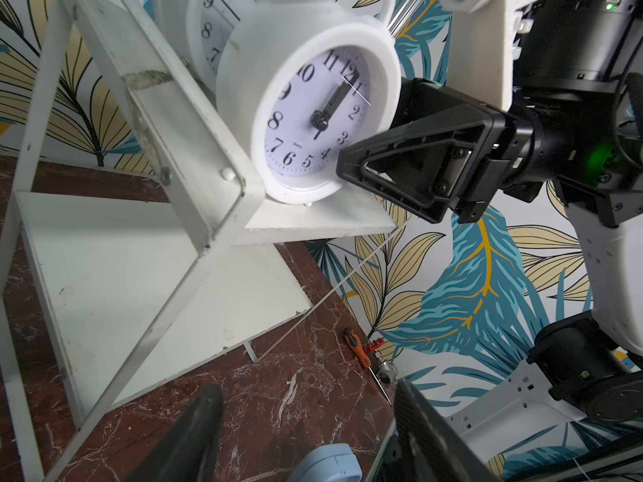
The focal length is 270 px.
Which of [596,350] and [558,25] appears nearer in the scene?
[558,25]

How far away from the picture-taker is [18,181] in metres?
0.221

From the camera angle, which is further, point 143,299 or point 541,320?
point 541,320

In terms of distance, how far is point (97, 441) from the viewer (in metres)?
0.280

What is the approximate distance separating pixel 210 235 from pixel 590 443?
2.998 ft

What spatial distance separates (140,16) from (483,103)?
0.630 feet

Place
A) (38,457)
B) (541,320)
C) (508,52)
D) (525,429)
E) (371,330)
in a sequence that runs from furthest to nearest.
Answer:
(371,330)
(541,320)
(525,429)
(38,457)
(508,52)

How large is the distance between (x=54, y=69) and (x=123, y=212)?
0.136 metres

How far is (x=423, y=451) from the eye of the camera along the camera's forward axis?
0.247 feet

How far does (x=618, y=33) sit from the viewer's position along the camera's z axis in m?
0.182

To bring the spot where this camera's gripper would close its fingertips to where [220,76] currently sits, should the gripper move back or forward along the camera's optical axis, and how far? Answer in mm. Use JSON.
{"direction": "forward", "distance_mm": 26}

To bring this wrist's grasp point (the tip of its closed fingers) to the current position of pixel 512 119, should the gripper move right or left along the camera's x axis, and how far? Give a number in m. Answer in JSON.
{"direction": "right", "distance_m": 0.110}

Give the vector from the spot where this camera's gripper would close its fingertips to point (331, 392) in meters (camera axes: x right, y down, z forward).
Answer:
(0.024, 0.243, 0.467)

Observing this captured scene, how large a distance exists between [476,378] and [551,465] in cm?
21.7

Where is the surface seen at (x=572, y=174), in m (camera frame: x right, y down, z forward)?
(0.202, -0.051, 0.229)

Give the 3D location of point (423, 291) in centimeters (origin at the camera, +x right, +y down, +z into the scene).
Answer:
(28.0, 13.1, 76.6)

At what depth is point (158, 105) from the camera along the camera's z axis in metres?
0.132

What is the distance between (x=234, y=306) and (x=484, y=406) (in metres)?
0.386

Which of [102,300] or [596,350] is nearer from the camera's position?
[102,300]

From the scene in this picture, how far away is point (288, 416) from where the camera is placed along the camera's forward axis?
18.00 inches

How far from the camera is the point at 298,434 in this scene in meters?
0.451

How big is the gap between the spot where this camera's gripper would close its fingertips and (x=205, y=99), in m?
0.115

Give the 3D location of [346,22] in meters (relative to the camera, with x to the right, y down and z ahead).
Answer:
(0.010, -0.084, 0.111)

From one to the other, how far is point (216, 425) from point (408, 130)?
0.521 ft

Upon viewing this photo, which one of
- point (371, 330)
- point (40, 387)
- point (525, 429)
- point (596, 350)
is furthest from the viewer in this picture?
point (371, 330)

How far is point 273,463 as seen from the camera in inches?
15.47

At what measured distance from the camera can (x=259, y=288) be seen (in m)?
0.363
